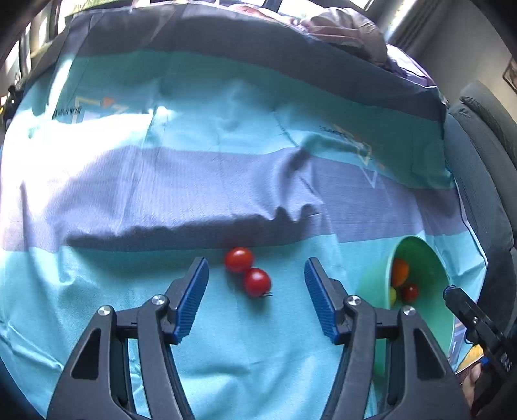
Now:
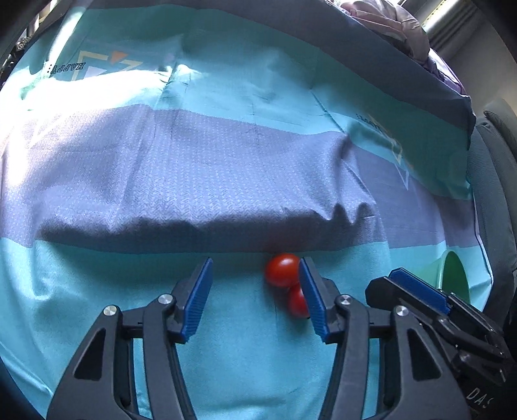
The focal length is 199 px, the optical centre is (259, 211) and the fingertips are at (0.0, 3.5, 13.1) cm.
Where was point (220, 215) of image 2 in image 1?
[186, 222]
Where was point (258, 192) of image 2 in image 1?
[215, 204]
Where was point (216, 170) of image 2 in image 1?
[187, 192]
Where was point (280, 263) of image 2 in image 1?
[234, 254]
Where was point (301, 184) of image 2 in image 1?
[253, 195]
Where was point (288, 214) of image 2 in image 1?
[235, 217]
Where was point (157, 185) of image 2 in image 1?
[145, 204]
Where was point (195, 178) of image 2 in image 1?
[172, 198]
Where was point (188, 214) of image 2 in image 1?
[165, 222]
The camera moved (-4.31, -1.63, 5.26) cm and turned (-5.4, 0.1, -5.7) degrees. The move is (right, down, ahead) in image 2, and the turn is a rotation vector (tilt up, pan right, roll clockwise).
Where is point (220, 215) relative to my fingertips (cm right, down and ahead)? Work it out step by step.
Match in image 1: (186, 222)
Lens distortion: too large to triangulate
Depth by eye ≈ 12.3 cm
Right of the camera = (x − centre x) × depth / focal length = (220 − 259) × 12.3 / 199 = -2.4 cm
Down from the camera = (y − centre y) × depth / focal length = (215 − 211) × 12.3 / 199 = 0.2 cm
From the fingertips = (right, down, depth) − fingertips = (-2.4, 0.2, 12.3) − (0.0, 3.5, 13.1) = (-2.4, -3.3, -0.8) cm
Is that point where the fingertips would close? no
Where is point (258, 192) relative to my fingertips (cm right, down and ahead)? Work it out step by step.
Match in image 1: (215, 204)
Lens distortion: small
Corrected for the turn = (215, 204) rotated by (5.4, -0.1, 5.7) degrees = (216, 181)
Parallax in x = 216 − 258 = -42 px
Pixels from centre = 216 − 259 = -43 px
Depth = (focal length × move right − pixels from centre × move ahead) / parallax = (199 × (-4.31) − (-43) × 5.26) / (-42) = (-857.69 − (-226.18)) / (-42) = -631.51 / (-42) = 15.0 cm
Right of the camera = (x − centre x) × depth / focal length = (258 − 259) × 15.0 / 199 = -0.1 cm
Down from the camera = (y − centre y) × depth / focal length = (192 − 211) × 15.0 / 199 = -1.4 cm
From the fingertips = (right, down, depth) − fingertips = (-0.1, -1.4, 15.0) − (0.0, 3.5, 13.1) = (-0.1, -4.9, 1.9) cm
Is that point where the fingertips would close? no
